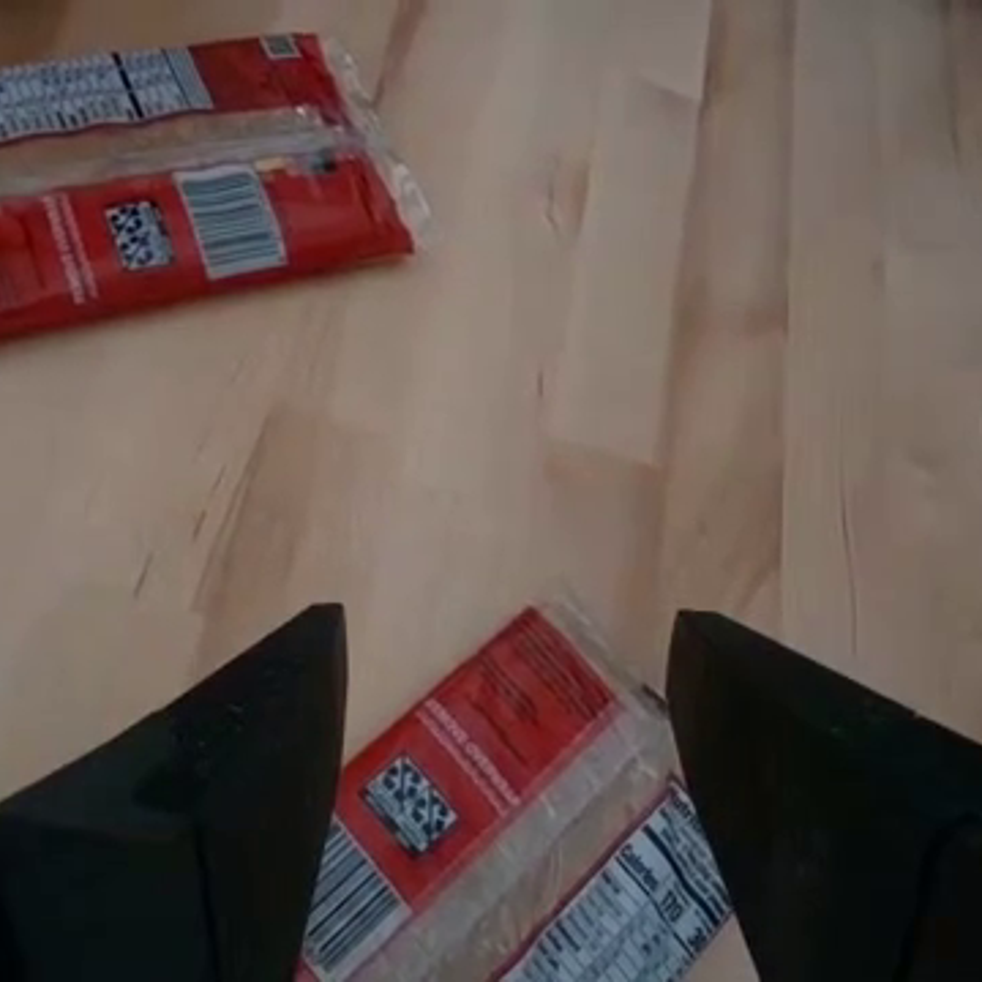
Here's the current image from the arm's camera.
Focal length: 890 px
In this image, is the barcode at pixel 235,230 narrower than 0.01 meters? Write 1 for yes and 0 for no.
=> 0
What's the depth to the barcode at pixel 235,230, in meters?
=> 0.294 meters
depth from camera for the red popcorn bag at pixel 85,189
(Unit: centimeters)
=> 28.4 centimeters
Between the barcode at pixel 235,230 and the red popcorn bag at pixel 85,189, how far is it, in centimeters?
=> 4.9 centimeters
